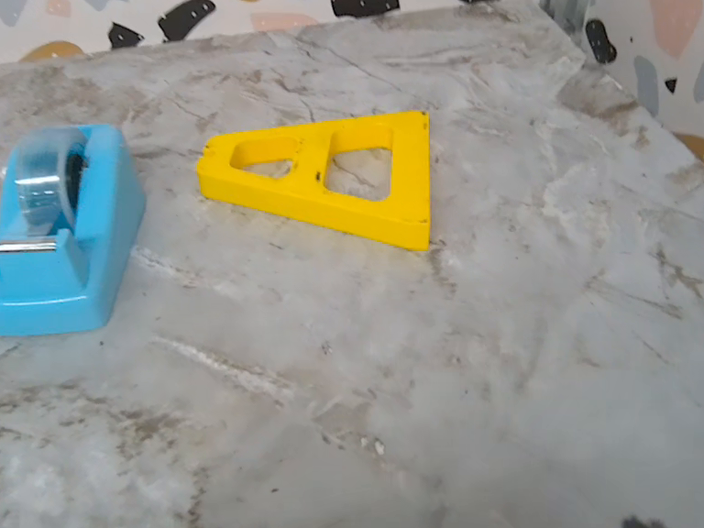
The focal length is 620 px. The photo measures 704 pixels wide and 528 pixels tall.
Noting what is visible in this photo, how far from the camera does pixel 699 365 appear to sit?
25.4 cm

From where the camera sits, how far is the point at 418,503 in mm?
217

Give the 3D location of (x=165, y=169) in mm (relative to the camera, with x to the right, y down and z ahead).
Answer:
(-108, -52, 350)

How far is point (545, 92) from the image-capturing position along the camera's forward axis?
39.7 centimetres

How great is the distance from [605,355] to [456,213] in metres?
0.098

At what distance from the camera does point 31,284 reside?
25.3 centimetres

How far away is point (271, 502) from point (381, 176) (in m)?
0.178

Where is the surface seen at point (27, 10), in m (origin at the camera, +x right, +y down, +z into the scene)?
(-0.251, -0.183, 0.454)

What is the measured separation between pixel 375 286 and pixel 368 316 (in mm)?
18

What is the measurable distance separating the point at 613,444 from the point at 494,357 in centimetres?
5.1

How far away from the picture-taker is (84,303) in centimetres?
26.1

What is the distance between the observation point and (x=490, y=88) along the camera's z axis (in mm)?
402

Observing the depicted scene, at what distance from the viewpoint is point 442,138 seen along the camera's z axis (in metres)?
0.366

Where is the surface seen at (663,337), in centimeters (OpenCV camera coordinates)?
(12.9, 2.7, 26.4)

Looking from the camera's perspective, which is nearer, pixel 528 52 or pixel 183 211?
pixel 183 211

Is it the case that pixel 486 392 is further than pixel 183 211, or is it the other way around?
pixel 183 211

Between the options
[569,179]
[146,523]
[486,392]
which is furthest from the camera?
[569,179]

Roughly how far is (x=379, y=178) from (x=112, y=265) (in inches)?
5.74

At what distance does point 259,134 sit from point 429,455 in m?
0.194

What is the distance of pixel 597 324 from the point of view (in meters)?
0.269

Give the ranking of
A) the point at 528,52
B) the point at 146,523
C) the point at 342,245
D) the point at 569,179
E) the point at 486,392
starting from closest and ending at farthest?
the point at 146,523
the point at 486,392
the point at 342,245
the point at 569,179
the point at 528,52

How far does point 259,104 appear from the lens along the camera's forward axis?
397mm

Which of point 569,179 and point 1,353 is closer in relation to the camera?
point 1,353
